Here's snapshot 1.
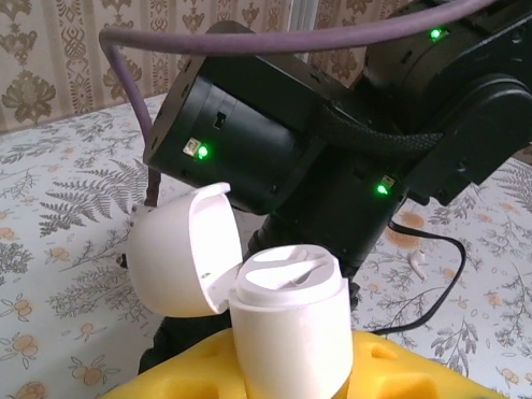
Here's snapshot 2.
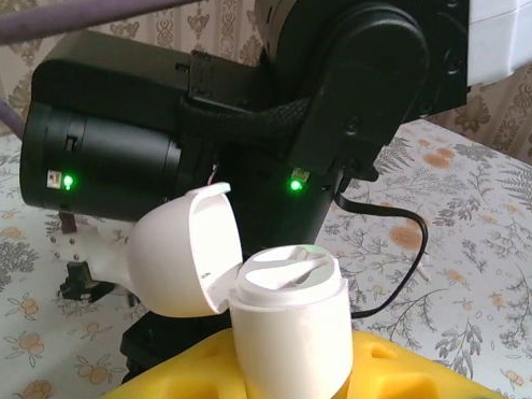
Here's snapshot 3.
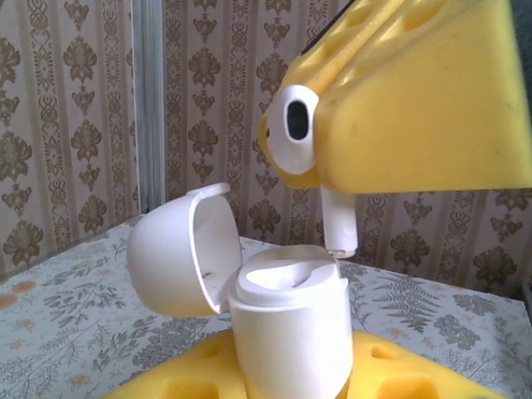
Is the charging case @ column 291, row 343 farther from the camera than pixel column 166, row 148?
nope
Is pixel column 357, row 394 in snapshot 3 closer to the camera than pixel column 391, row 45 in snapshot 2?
yep
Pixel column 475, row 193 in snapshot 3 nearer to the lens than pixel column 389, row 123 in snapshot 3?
nope
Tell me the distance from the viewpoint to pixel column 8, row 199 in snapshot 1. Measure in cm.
44.1
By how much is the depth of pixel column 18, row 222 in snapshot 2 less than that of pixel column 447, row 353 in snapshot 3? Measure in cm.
7.9
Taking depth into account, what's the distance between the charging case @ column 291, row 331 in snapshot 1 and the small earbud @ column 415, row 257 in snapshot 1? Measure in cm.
41.6
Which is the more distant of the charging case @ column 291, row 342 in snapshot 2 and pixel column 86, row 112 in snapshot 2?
pixel column 86, row 112 in snapshot 2
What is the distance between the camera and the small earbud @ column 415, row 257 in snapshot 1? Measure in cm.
44.6
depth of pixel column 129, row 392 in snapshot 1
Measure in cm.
6.6
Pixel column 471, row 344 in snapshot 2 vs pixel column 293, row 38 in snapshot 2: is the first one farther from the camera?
yep
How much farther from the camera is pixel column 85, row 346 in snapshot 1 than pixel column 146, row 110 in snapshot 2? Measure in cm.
17.0
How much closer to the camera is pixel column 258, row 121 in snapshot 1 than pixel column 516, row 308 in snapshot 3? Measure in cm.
42.7
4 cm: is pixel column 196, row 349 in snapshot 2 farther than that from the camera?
yep
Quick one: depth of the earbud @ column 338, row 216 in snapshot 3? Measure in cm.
8.2
